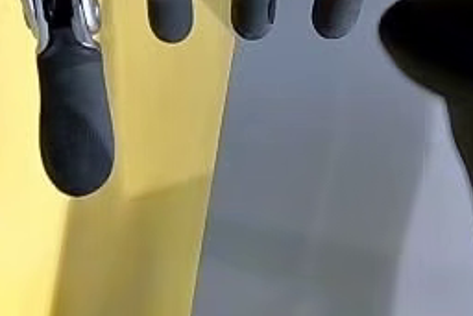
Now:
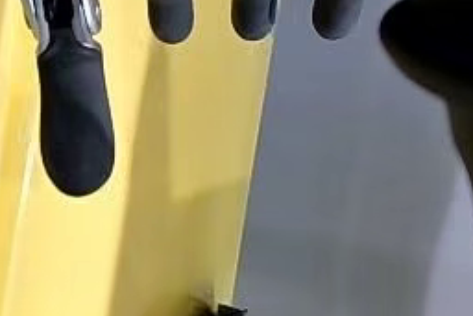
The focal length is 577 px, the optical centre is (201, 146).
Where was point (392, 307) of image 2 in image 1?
[363, 300]
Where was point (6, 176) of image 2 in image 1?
out of view
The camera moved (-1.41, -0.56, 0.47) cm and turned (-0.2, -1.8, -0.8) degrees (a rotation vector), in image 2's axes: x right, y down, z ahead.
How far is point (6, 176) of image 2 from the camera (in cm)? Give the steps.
Match in image 1: out of view, so can't triangulate
Depth by eye ≈ 16.9 cm
